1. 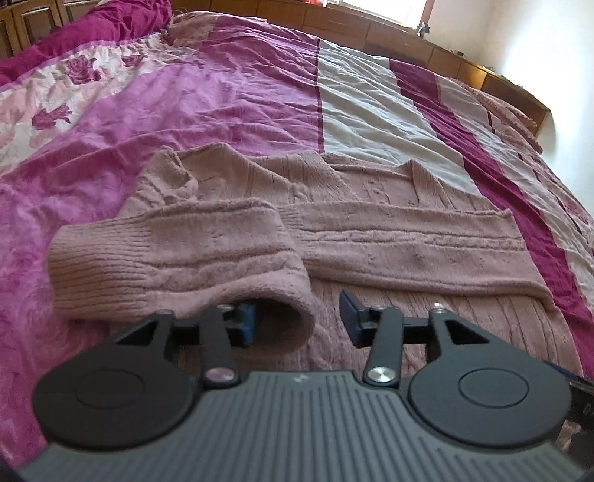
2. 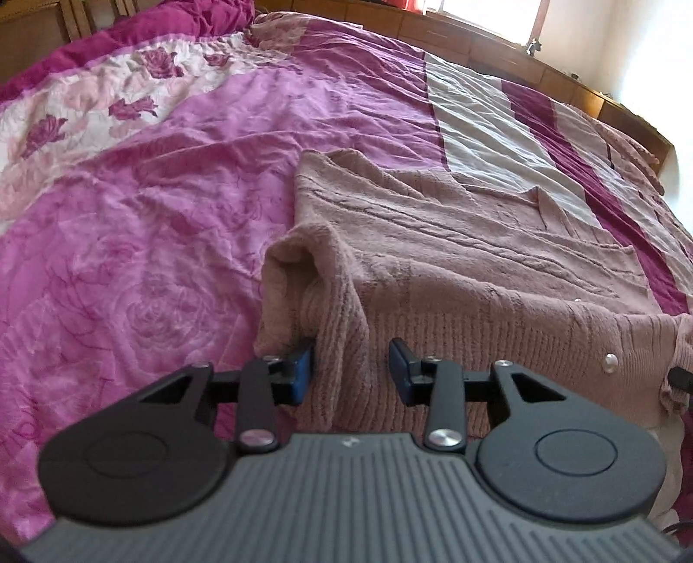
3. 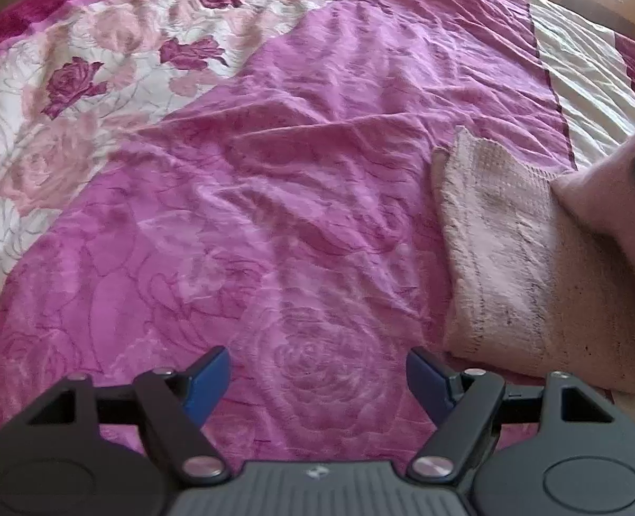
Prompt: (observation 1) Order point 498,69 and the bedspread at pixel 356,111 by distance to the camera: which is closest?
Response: The bedspread at pixel 356,111

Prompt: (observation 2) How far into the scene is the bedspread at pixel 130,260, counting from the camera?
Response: 19.5 cm

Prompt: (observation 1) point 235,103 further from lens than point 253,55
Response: No

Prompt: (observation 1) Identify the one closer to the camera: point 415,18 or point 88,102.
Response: Point 88,102

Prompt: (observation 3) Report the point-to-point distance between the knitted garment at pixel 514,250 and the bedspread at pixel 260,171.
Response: 21.2 cm

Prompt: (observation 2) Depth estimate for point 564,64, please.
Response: 206.3 cm

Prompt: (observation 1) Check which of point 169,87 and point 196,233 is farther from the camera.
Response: Point 169,87

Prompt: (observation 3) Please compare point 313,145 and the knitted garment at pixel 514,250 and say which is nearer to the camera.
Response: The knitted garment at pixel 514,250

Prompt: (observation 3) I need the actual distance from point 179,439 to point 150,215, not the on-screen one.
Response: 23.0 cm

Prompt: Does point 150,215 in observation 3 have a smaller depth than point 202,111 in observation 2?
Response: Yes

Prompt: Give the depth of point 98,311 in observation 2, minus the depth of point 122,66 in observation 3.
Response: -21.5 cm

